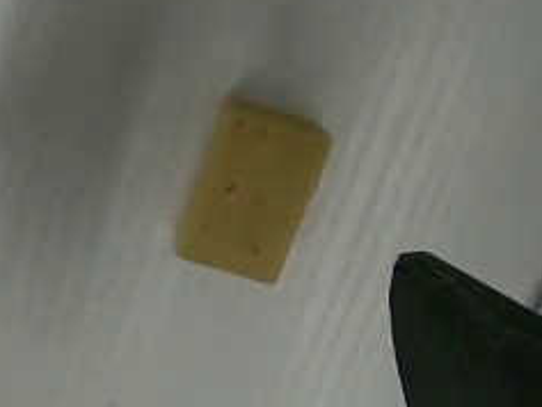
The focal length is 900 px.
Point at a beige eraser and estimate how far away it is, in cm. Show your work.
Location: (266, 156)
Opposite edges: (226, 270), (281, 113)
Size in pixels = sqrt((281 - 226)^2 + (270 - 113)^2) = 166 px
Actual size: about 3.4 cm
Depth = focal length * actual size / size in pixels = 900 * 3.4 / 166 = 18.4 cm
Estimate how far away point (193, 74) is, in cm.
17.6
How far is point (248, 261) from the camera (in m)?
0.179
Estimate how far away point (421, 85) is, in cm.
17.7
